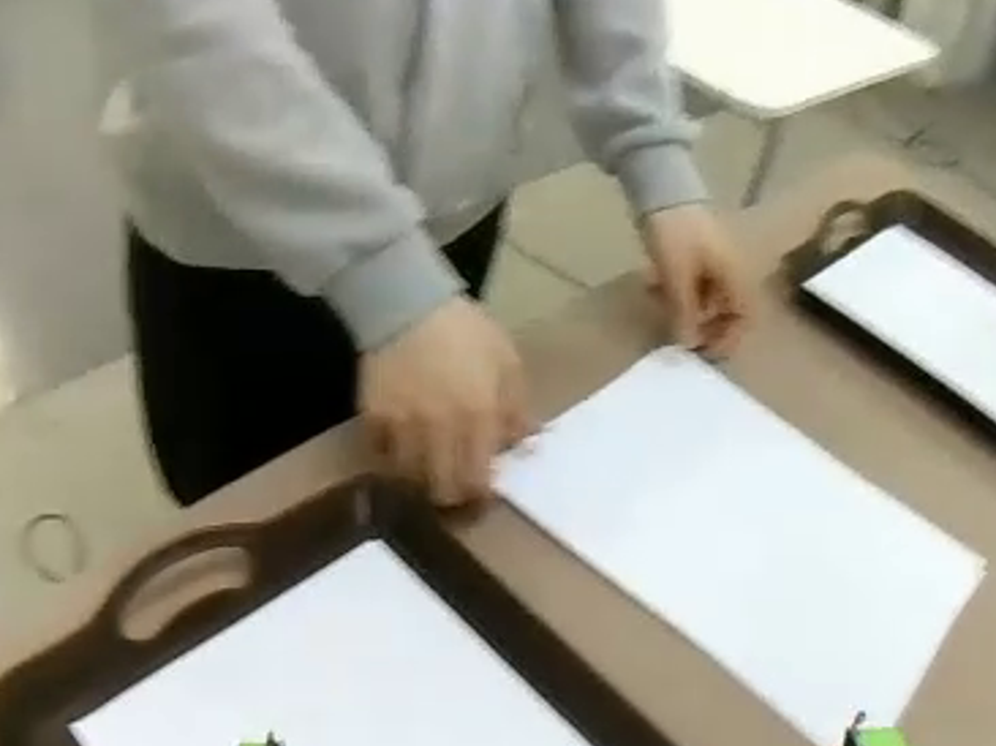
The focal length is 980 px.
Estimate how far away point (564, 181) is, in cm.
253.4
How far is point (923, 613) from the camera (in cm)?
62.9
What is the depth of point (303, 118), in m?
0.51
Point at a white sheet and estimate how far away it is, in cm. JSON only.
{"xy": [795, 573], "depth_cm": 63.3}
